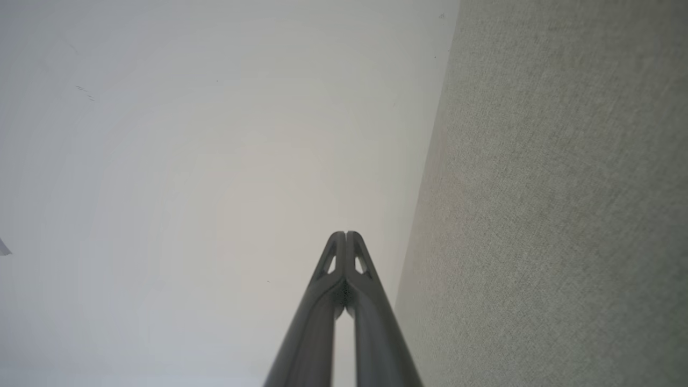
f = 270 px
(1) what's the real distance the spot at (333, 219) to the spot at (100, 186)
Solution: Around 51.4 cm.
(2) Is the spot at (100, 186) nearer the camera than the spot at (190, 279), or is it the reverse?
Solution: The spot at (100, 186).
(3) Estimate the camera's range to the spot at (148, 220).
Solution: Around 59.8 cm.
(4) What is the distance between the camera and the spot at (174, 140)?
Solution: Around 53.4 cm.
(5) How far does the camera sit from the spot at (333, 219)?
Solution: Around 64.0 cm.
(6) Does the gap between the lens and the spot at (76, 66) exceed 32 cm?
Solution: Yes.
